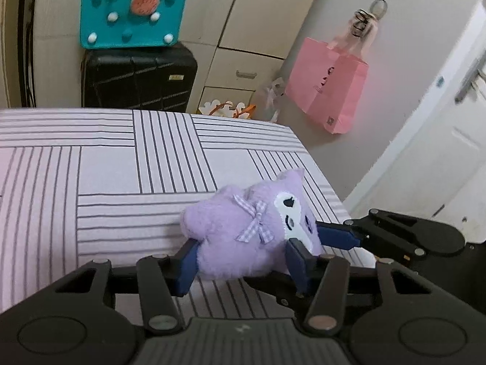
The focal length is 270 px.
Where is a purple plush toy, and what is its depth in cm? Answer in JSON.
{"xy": [238, 232], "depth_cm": 15.3}
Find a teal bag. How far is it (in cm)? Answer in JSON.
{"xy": [132, 14], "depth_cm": 60.3}
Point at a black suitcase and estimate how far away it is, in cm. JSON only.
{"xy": [140, 79], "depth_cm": 71.8}
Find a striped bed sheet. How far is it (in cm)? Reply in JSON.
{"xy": [92, 174], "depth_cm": 21.2}
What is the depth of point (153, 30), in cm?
67.1
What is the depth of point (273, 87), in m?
1.163
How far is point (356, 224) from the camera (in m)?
0.192
